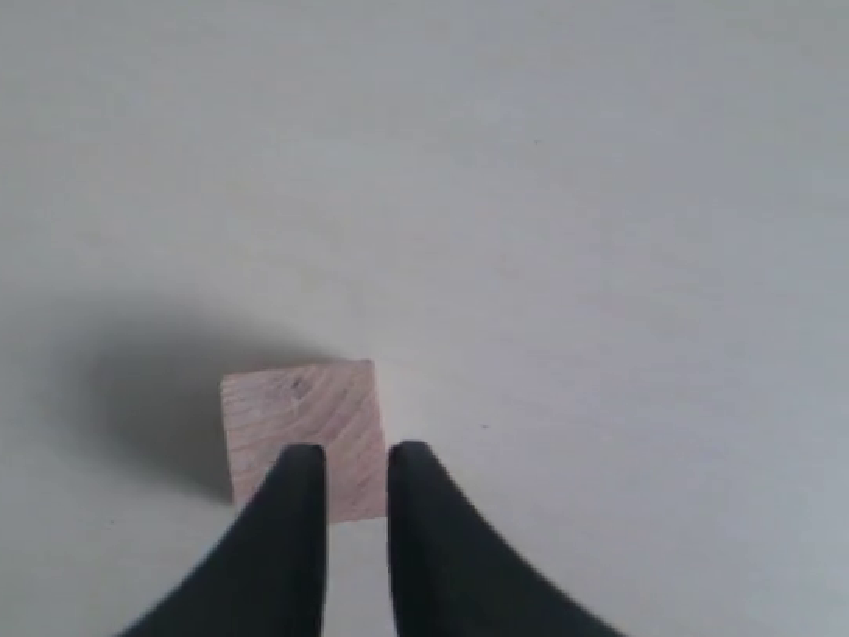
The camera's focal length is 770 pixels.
**Question:** Along the line the hand is pointing, how far ahead of the fingertips does the smallest cube lie? No need to be exact.
**Answer:** 64 mm

**Question:** How far to the side of the end effector does the smallest cube lie? No need to be exact.
**Answer:** 7 mm left

